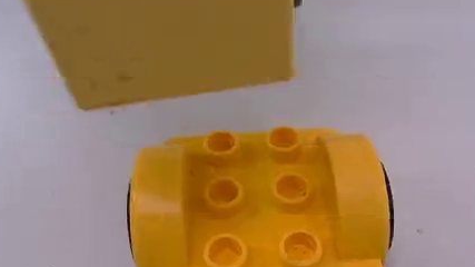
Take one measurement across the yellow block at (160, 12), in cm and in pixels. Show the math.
Actual size ≈ 3.2 cm
Edge pixels: (31, 12), (293, 12)
Size in pixels = 293 - 31 = 262 px
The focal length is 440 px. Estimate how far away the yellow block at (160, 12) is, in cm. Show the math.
Distance = focal length × actual size / size in pixels = 440 × 3.2 / 262 = 5.4 cm
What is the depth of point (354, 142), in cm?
9.6
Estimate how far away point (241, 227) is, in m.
0.092
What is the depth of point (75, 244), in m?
0.125
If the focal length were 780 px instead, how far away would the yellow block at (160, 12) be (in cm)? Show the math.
Distance = focal length × actual size / size in pixels = 780 × 3.2 / 262 = 9.5 cm
